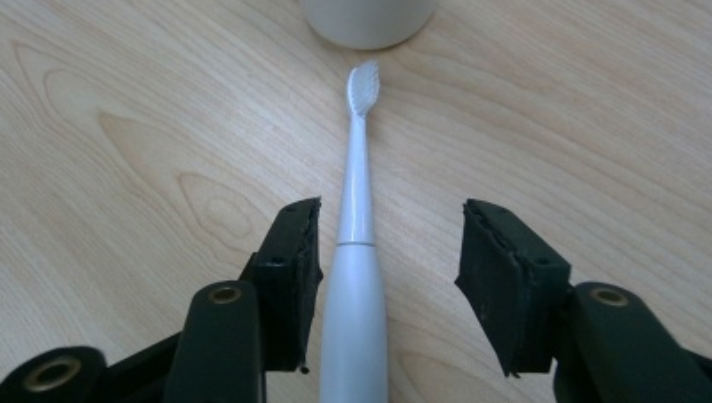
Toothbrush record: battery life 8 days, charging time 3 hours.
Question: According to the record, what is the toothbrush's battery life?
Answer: The toothbrush's battery life is 8 days.

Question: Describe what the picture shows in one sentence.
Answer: A white electric toothbrush lies on a light wood-grain surface between the two black jaws of a gripper, with the base of a pale round object at the top edge.

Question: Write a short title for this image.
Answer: Gripper over a white toothbrush

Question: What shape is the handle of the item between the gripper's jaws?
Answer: It is long and rounded, narrowing toward the top.

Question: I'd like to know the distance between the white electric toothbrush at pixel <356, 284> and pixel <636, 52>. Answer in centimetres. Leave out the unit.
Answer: 17.4

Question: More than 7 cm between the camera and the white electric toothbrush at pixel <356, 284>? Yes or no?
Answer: yes

